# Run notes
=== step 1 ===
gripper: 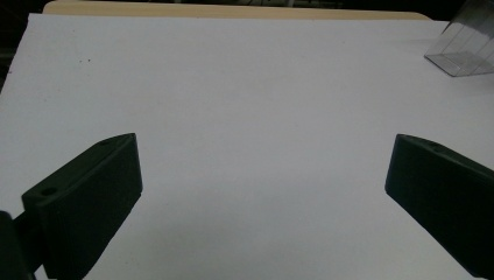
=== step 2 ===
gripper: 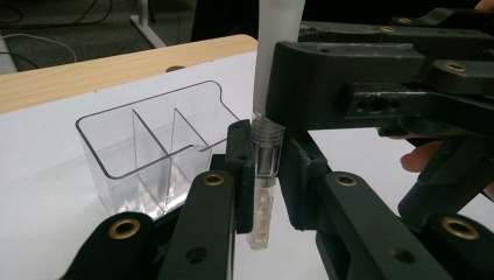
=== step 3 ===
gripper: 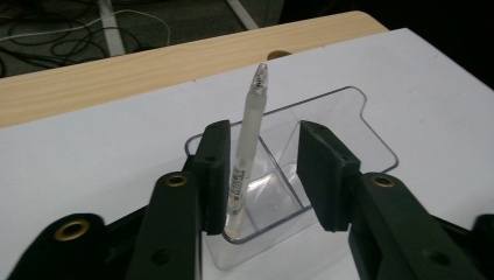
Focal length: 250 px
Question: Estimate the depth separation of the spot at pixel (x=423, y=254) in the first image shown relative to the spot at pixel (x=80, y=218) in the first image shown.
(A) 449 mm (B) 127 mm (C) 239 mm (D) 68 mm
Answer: B

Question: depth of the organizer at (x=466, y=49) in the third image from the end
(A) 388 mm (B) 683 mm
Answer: A

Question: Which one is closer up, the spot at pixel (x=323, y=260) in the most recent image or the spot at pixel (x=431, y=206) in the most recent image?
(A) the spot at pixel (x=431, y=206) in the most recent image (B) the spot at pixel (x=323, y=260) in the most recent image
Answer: B

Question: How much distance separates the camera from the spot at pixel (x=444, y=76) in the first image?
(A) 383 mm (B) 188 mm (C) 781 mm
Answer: A

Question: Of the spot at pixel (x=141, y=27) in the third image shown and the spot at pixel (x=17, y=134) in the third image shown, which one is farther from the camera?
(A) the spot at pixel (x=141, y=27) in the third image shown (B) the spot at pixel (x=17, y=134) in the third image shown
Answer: A

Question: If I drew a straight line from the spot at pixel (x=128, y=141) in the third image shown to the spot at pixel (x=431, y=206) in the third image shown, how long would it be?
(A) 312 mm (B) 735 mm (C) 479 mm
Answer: A

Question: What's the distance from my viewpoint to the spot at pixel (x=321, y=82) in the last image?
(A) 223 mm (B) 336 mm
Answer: B

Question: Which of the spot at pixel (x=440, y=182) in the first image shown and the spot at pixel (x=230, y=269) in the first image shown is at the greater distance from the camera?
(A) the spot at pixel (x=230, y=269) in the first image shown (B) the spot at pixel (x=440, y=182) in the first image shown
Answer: A

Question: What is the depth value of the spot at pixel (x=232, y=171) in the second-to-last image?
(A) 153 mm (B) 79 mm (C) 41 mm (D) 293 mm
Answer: B

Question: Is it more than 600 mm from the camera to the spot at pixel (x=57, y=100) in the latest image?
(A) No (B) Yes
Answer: A

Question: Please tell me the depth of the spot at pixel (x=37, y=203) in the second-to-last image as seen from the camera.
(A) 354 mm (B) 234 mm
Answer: B

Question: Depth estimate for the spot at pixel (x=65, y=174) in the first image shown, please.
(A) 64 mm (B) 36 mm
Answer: A

